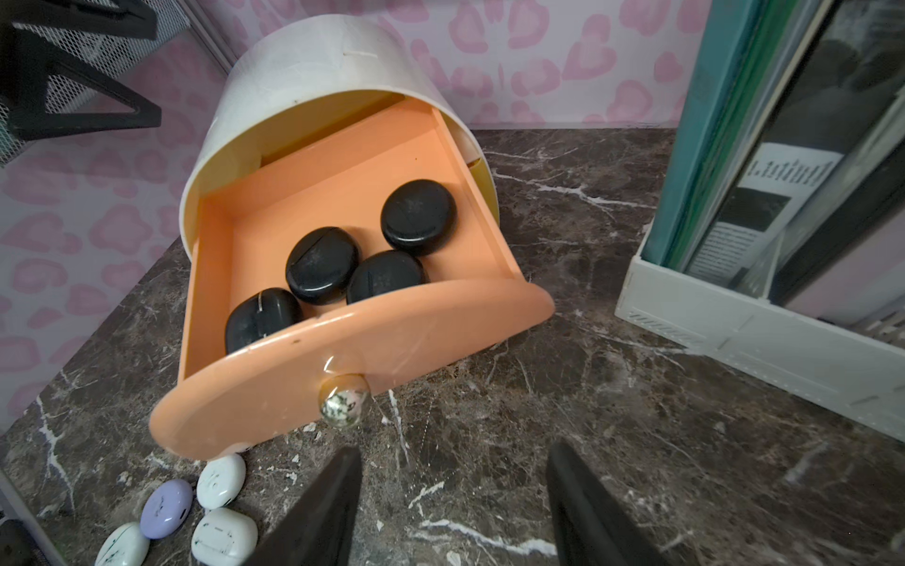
[request] To grab the lilac case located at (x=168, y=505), do I steer left or right?
[reply] Left.
[request] Going 6 centimeters along the direction the fingers point: short of the lilac case still? Yes or no?
[reply] Yes.
